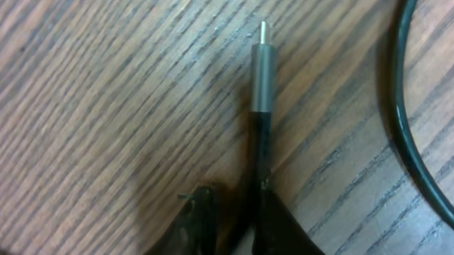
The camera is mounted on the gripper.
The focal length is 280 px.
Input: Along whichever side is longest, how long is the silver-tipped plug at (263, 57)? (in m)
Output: 0.030
